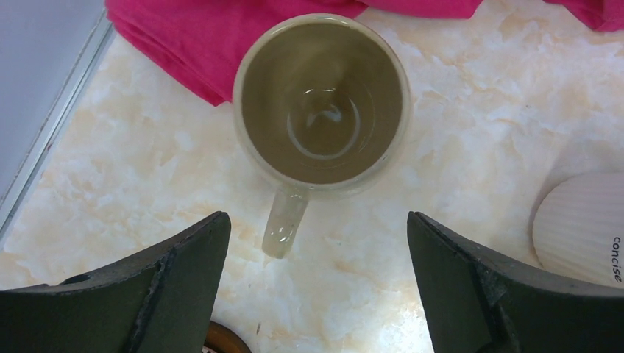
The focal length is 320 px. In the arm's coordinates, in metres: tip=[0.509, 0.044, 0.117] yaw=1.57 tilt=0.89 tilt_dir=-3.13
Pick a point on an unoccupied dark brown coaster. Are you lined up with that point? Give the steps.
Unoccupied dark brown coaster: at (217, 337)
Going straight down, the gripper lands at: (319, 205)
Offset right in the picture: about -0.077 m
Offset up in the picture: about -0.099 m
Picture right, in the arm's axes = (cos(yaw), sin(yaw)) = (cos(1.57), sin(1.57)) = (0.001, 1.000)
Picture up, in the arm's axes = (-sin(yaw), cos(yaw)) = (-1.000, 0.001)
Move = offset right * picture right + offset up * picture up = -0.077 * (0.001, 1.000) + (-0.099) * (-1.000, 0.001) = (0.099, -0.077) m
New position = tip + move = (0.509, 0.044) + (0.099, -0.077) = (0.608, -0.033) m
Distance to move = sqrt(0.099^2 + (-0.077)^2) = 0.125 m
Lined up (within 0.02 m)? 0.125 >= 0.02, so no
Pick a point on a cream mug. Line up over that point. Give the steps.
Cream mug: at (324, 101)
Going straight down, the gripper lands at: (319, 205)
Offset right in the picture: about 0.004 m
Offset up in the picture: about 0.078 m
Picture right, in the arm's axes = (cos(yaw), sin(yaw)) = (cos(1.57), sin(1.57)) = (0.001, 1.000)
Picture up, in the arm's axes = (-sin(yaw), cos(yaw)) = (-1.000, 0.001)
Move = offset right * picture right + offset up * picture up = 0.004 * (0.001, 1.000) + 0.078 * (-1.000, 0.001) = (-0.078, 0.004) m
New position = tip + move = (0.509, 0.044) + (-0.078, 0.004) = (0.431, 0.048) m
Distance to move = sqrt((-0.078)^2 + 0.004^2) = 0.078 m
Lined up before moving (within 0.02 m)? 0.078 >= 0.02, so no
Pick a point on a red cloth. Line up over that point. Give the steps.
Red cloth: at (599, 18)
Going straight down, the gripper lands at: (319, 205)
Offset right in the picture: about 0.195 m
Offset up in the picture: about 0.131 m
Picture right, in the arm's axes = (cos(yaw), sin(yaw)) = (cos(1.57), sin(1.57)) = (0.001, 1.000)
Picture up, in the arm's axes = (-sin(yaw), cos(yaw)) = (-1.000, 0.001)
Move = offset right * picture right + offset up * picture up = 0.195 * (0.001, 1.000) + 0.131 * (-1.000, 0.001) = (-0.131, 0.195) m
New position = tip + move = (0.509, 0.044) + (-0.131, 0.195) = (0.378, 0.239) m
Distance to move = sqrt((-0.131)^2 + 0.195^2) = 0.235 m
Lined up before moving (within 0.02 m)? 0.235 >= 0.02, so no
